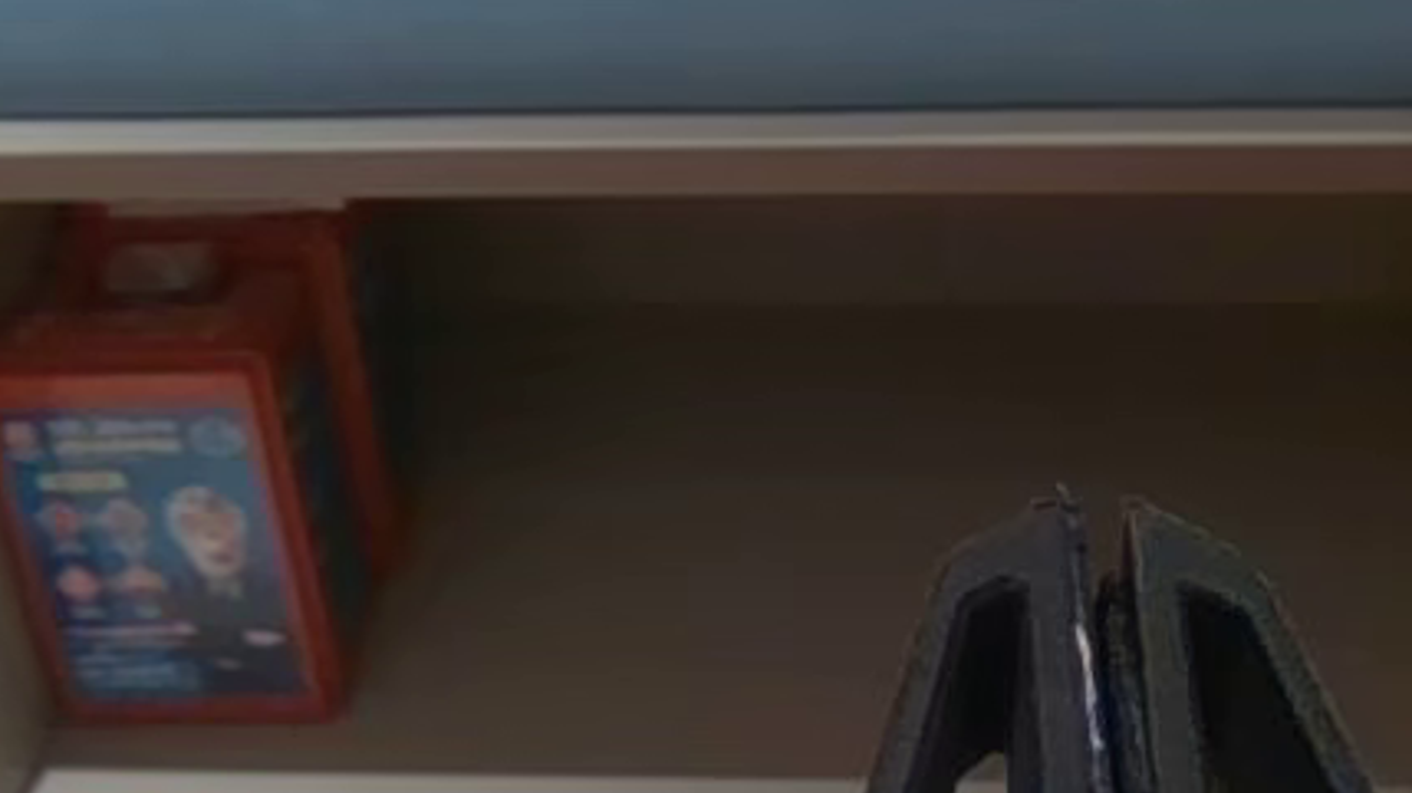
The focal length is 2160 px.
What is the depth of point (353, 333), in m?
1.036
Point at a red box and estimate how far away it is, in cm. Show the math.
Position in the image: (159, 435)
Opposite edges: (130, 303), (214, 720)
Apparent size = sqrt((214 - 130)^2 + (720 - 303)^2) = 425 px
Actual size ≈ 19.8 cm
Distance from the camera = focal length * actual size / apparent size = 2160 * 19.8 / 425 = 100.6 cm
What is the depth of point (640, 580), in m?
1.095
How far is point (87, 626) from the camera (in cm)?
98.5
